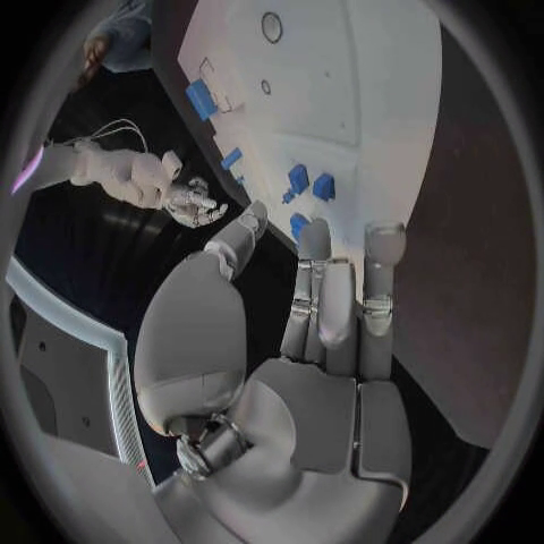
**Question:** depth of the small blocks @ [325, 186]
**Answer:** 129 mm.

**Question:** Is the spot at pixel [292, 109] nearer to the point the photo was taken from than the spot at pixel [254, 161]? True or false?
**Answer:** True

**Question:** From the camera's point of view, which is nearer: the spot at pixel [253, 100] or the spot at pixel [332, 129]?
**Answer:** Going with the spot at pixel [332, 129].

**Question:** Calculate the distance from the small blocks @ [325, 186] to the spot at pixel [332, 129].
**Answer:** My estimate is 43 mm.

**Question:** At what distance from the camera does the spot at pixel [330, 141] appear?
**Answer:** The spot at pixel [330, 141] sits about 106 mm away.

**Question:** From this vantage point, how far off is the spot at pixel [320, 142]?
**Answer:** Close to 115 mm.

**Question:** what is distance between the spot at pixel [253, 100] and the spot at pixel [292, 109]
**Answer:** Approximately 64 mm.

